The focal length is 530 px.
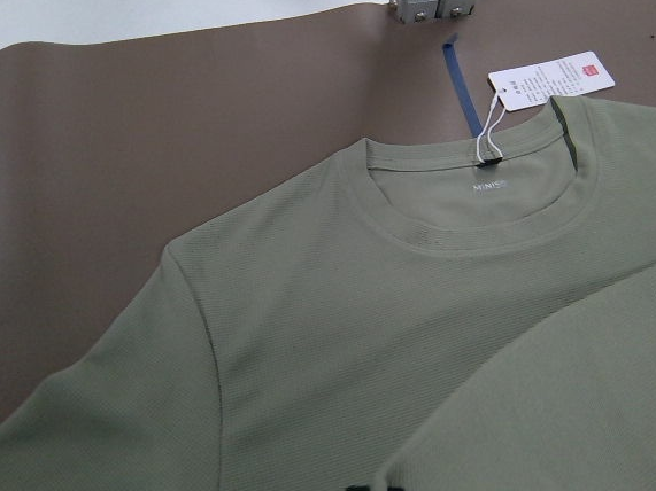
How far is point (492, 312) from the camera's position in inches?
13.96

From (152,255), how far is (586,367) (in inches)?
11.64

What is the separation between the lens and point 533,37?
1.517ft

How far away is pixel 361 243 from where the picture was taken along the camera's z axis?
377 millimetres

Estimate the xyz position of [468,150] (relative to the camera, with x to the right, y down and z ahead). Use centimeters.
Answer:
(10.9, -7.4, 41.0)

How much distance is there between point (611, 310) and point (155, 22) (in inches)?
21.83

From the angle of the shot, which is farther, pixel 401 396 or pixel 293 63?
pixel 293 63

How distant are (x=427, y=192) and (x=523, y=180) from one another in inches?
2.90

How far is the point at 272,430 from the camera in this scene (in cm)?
32.3

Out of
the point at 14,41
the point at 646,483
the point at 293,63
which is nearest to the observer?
the point at 646,483

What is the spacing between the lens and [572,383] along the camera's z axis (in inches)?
12.87

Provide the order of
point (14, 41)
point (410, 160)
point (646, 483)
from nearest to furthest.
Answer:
1. point (646, 483)
2. point (410, 160)
3. point (14, 41)

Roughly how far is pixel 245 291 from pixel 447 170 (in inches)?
6.97

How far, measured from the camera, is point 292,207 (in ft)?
1.275

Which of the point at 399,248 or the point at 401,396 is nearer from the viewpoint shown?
the point at 401,396

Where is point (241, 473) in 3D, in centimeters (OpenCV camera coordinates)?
(-5.0, 13.3, 31.3)

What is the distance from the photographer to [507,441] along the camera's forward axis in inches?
12.12

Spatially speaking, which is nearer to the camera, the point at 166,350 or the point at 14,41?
the point at 166,350

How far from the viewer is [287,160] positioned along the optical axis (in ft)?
1.338

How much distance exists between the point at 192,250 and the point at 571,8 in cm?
40.0

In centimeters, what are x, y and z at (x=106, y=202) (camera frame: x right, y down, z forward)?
(-16.3, -3.2, 39.1)

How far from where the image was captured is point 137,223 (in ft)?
1.259

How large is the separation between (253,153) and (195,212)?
0.215ft
